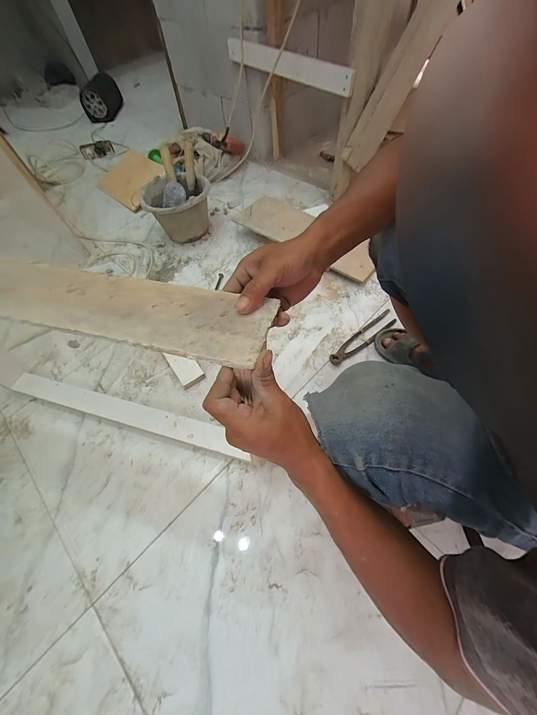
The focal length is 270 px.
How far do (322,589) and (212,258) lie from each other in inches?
36.45

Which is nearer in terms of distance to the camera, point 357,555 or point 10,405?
point 357,555

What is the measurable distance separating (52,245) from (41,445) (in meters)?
0.691

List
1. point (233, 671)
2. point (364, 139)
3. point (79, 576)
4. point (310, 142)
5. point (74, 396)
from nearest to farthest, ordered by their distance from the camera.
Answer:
point (233, 671) → point (79, 576) → point (74, 396) → point (364, 139) → point (310, 142)

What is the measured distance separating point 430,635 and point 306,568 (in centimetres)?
31.3

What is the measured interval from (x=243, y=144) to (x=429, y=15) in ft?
2.181

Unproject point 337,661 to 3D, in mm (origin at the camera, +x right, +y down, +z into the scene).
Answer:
(109, 479, 425)

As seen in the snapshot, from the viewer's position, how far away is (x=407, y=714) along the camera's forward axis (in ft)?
1.282

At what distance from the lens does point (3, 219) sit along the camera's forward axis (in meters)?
1.073

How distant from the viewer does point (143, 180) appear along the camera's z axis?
1156 mm

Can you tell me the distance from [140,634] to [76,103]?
88.80 inches

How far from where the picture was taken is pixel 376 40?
722 millimetres

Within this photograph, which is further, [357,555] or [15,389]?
[15,389]

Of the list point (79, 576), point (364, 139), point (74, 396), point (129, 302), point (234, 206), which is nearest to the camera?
point (129, 302)

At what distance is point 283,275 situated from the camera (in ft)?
0.925

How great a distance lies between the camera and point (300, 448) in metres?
0.252

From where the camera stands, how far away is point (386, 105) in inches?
33.33

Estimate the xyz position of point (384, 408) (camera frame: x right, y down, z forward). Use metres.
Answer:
(0.098, 0.043, 0.227)

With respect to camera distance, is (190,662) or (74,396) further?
(74,396)

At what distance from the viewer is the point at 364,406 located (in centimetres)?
23.5

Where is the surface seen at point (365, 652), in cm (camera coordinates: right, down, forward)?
(15.3, 46.8, 42.6)

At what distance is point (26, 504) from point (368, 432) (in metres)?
0.738

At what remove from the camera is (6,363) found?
0.701 meters
